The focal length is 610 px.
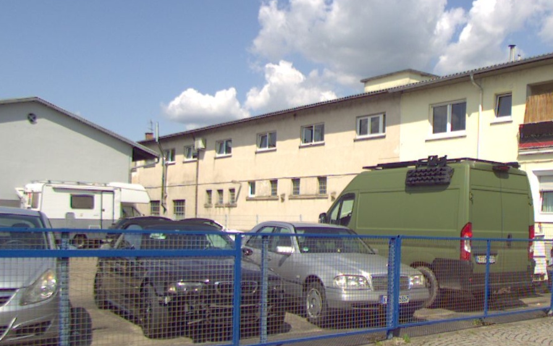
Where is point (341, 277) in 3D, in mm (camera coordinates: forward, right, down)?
(8251, 905, 1380)

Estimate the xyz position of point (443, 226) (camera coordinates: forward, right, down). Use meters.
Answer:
(10.25, 2.87, 0.87)

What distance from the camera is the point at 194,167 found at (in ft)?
137

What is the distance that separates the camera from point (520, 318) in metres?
9.36

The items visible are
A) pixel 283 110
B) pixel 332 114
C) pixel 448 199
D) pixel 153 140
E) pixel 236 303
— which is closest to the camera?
pixel 236 303

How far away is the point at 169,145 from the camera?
44.8m

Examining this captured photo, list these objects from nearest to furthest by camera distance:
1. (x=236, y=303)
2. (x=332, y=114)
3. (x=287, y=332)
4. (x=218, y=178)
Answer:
(x=236, y=303) < (x=287, y=332) < (x=332, y=114) < (x=218, y=178)

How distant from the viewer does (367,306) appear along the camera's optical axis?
717cm

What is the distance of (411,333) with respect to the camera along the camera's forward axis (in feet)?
25.7

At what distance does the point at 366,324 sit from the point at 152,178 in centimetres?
3955

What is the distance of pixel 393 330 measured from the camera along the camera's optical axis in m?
7.39

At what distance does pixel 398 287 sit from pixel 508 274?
2463 millimetres

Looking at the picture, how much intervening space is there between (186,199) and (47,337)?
3679 cm

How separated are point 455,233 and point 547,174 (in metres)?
12.7

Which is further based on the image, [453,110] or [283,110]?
[283,110]

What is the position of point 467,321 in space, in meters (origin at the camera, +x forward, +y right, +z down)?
(8.79, 2.85, 2.13)

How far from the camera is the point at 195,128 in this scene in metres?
40.5

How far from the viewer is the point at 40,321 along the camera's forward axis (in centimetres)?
581

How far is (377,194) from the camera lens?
11.8m

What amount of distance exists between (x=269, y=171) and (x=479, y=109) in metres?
14.0

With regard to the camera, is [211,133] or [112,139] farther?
[211,133]

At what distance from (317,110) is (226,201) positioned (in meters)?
9.59

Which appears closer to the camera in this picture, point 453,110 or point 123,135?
point 453,110
